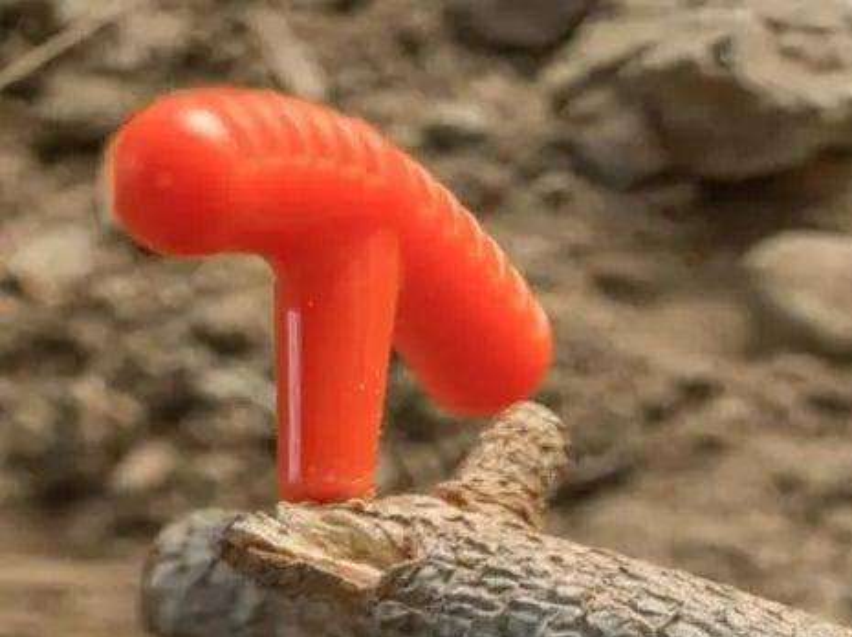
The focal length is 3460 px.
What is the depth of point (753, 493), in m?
0.78
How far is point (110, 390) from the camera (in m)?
0.78
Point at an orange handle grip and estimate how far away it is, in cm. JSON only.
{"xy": [332, 268], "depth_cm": 55.4}
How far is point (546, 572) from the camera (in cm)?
58.1
